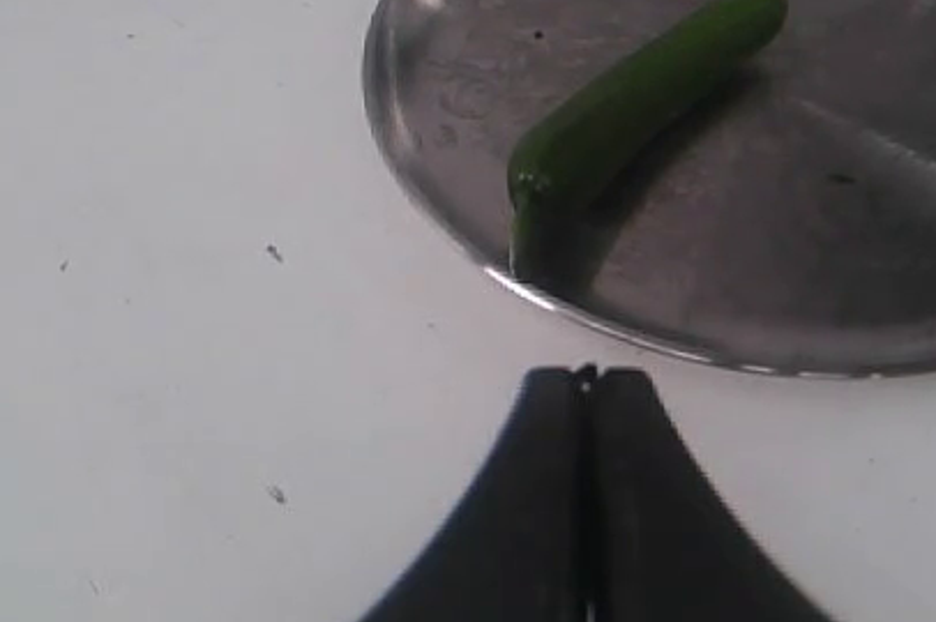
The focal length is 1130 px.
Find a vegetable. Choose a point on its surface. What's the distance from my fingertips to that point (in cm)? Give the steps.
Where the fingertips would meet: pixel (584, 451), depth ~ 12.0 cm
Vegetable: pixel (579, 148), depth ~ 29.3 cm
Ahead = object depth - fingertip depth = 29.3 - 12.0 = 17.3 cm
Right of the fingertips ~ 0.1 cm
Down from the fingertips ~ -3.2 cm
Distance = sqrt(ahead**2 + right**2 + down**2) = sqrt(17.3**2 + 0.1**2 + (-3.2)**2) = 17.6 cm
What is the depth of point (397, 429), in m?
0.26
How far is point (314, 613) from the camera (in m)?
0.22
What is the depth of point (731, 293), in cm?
28.7
